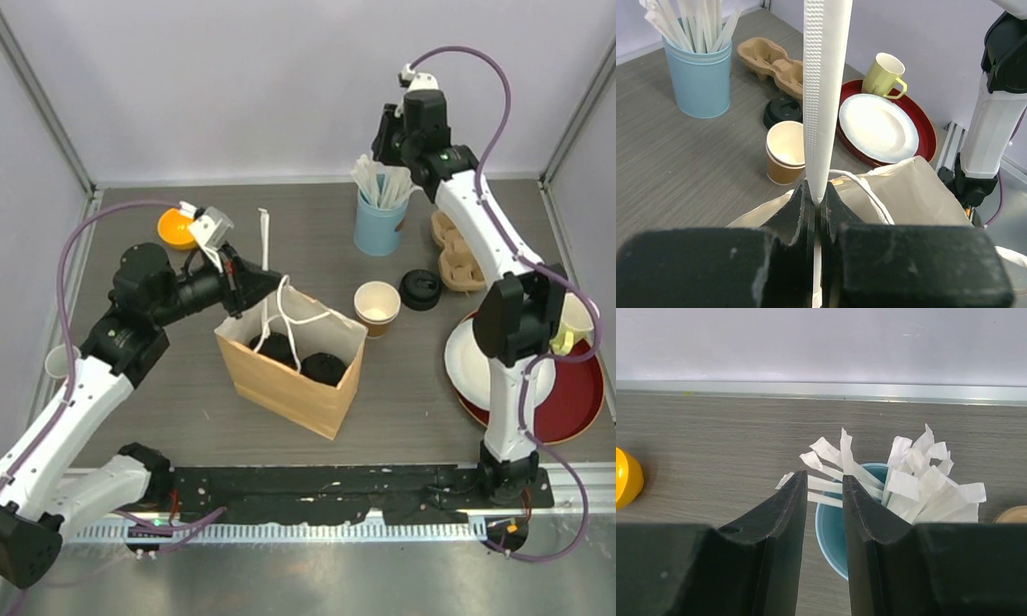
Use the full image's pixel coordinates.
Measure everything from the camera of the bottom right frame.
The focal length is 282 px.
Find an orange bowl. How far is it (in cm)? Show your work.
Location: (616, 478)
Edge pixels: (621, 449), (621, 507)
Span in pixels = 507 − 449 = 58 px
Physical span ≈ 9.3 cm
Distance from the camera = focal length × physical span / span in pixels = 282 × 9.3 / 58 = 45.2 cm
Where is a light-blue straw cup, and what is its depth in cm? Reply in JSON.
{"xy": [831, 538], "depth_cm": 25.5}
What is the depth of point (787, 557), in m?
0.083
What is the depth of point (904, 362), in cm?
39.2
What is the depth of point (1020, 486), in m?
0.352
